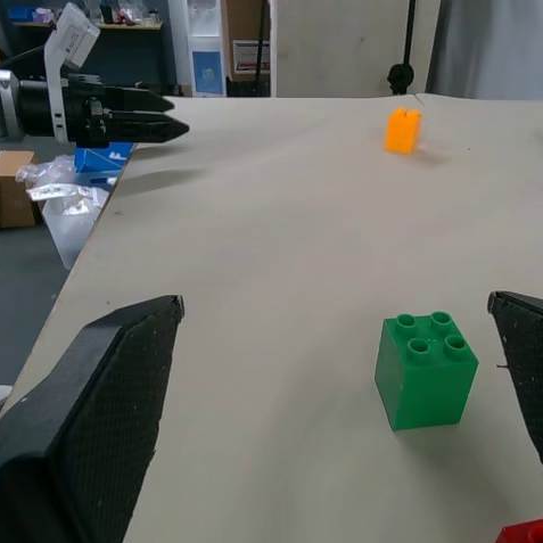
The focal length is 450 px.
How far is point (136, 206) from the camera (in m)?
0.364
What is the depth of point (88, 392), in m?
0.062
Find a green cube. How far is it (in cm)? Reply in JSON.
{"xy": [425, 370], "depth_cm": 17.8}
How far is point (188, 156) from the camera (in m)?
0.466
